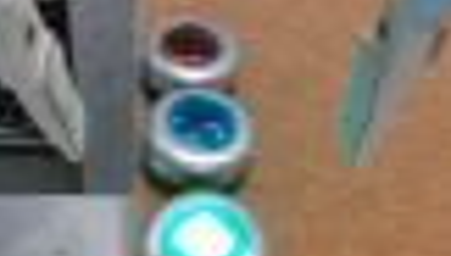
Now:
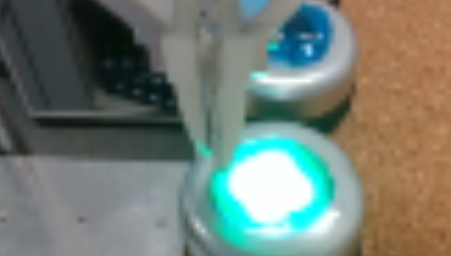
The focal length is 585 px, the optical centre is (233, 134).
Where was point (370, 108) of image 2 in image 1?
[263, 173]
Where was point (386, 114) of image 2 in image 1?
[275, 177]
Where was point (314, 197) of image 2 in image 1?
[235, 246]
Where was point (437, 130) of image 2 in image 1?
[309, 189]
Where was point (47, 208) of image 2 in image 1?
out of view
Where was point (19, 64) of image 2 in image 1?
out of view
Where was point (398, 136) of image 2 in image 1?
[283, 194]
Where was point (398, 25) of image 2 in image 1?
[279, 107]
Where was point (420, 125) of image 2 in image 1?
[298, 185]
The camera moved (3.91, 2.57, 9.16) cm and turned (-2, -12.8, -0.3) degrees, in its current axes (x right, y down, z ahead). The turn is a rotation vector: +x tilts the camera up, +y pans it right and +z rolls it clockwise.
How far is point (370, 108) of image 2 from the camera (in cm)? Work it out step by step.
Same point in image 1: (263, 173)
Lens distortion: small
Without the rotation = (263, 173) rotated by (2, 12.8, 0.3) degrees = (398, 154)
Disparity in y = 154 - 108 = 46 px
Pixels from centre = 154 - 134 = 20 px
Depth = (focal length * move down - pixels from centre * move ahead) / disparity = (585 * 2.57 - 20 * 9.16) / 46 = (1503.45 - 183.2) / 46 = 1320.25 / 46 = 28.7 cm
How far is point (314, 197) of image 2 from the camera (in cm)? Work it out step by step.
Same point in image 1: (235, 246)
Lens distortion: small
Without the rotation = (235, 246) rotated by (2, 12.8, 0.3) degrees = (367, 228)
Disparity in x = 367 - 314 = 53 px
Pixels from centre = 367 - 233 = 134 px
Depth = (focal length * move right - pixels from centre * move ahead) / disparity = (585 * 3.91 - 134 * 9.16) / 53 = (2287.35 - 1227.44) / 53 = 1059.91 / 53 = 20.0 cm
